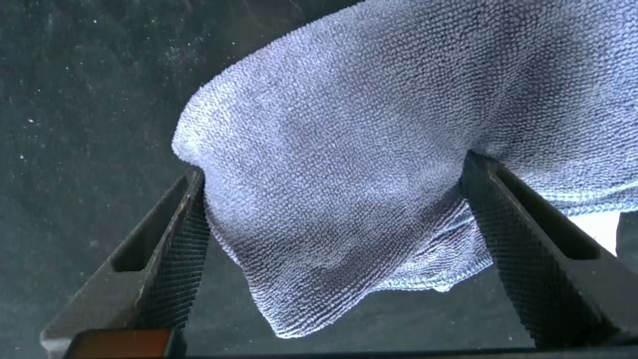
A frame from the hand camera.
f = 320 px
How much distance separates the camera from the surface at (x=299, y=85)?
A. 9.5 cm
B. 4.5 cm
A.
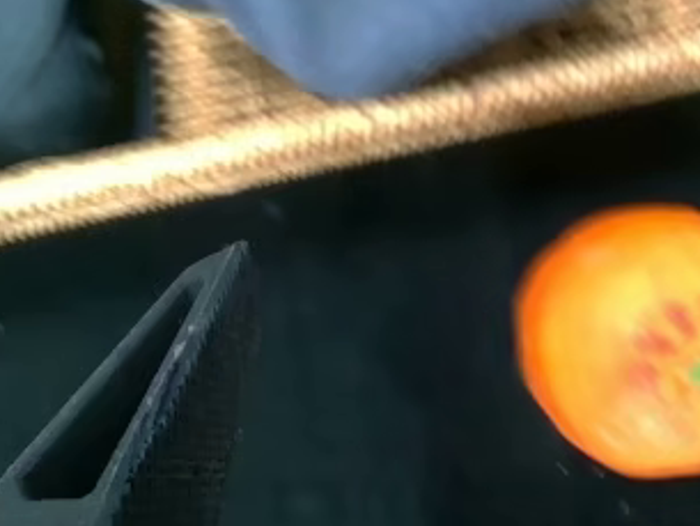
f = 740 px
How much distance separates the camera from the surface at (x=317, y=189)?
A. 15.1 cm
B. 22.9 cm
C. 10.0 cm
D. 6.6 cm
B.
